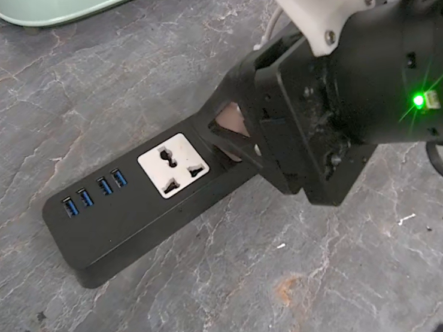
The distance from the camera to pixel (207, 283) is 9.9 inches.
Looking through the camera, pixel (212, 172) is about 10.0 inches away.
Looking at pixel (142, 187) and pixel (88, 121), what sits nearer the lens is pixel (142, 187).
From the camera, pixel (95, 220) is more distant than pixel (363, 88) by 3.1 inches.
